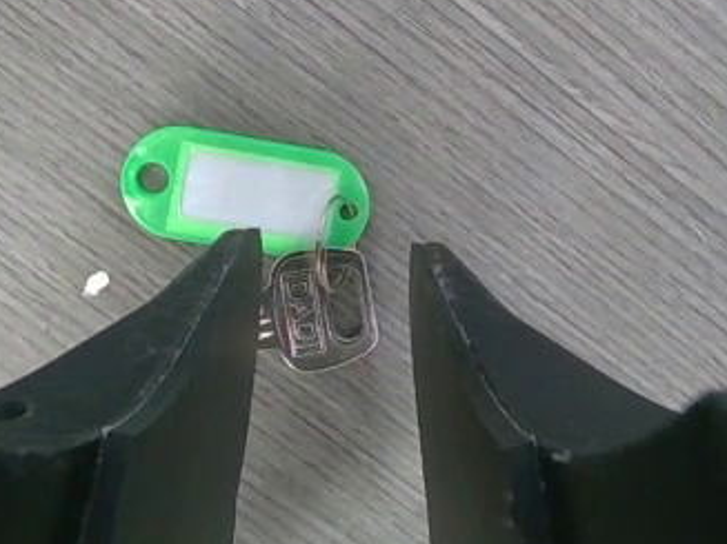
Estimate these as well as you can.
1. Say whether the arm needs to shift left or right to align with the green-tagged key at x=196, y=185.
left
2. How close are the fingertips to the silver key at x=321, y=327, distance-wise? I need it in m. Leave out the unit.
0.028
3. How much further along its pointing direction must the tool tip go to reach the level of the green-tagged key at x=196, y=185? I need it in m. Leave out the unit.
0.022
